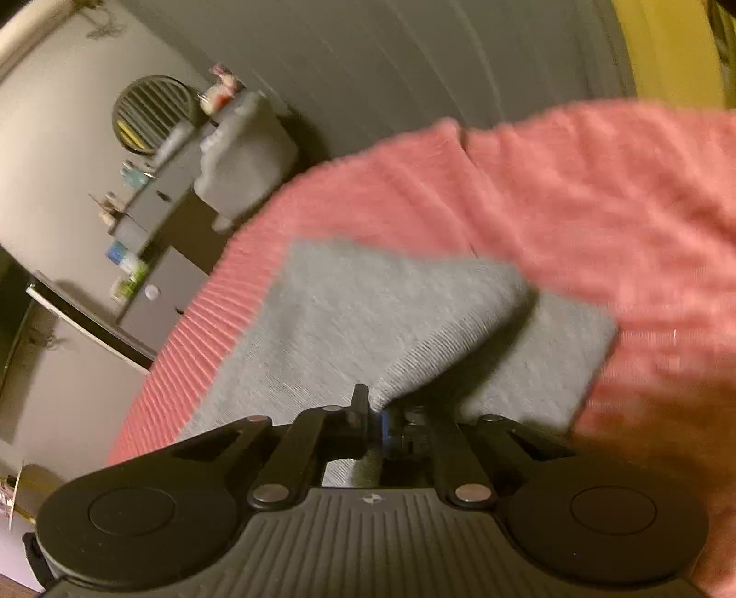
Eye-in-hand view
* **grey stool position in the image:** (243, 156)
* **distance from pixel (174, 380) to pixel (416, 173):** 390 millimeters
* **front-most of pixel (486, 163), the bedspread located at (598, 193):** the bedspread located at (598, 193)
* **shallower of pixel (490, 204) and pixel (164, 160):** pixel (490, 204)
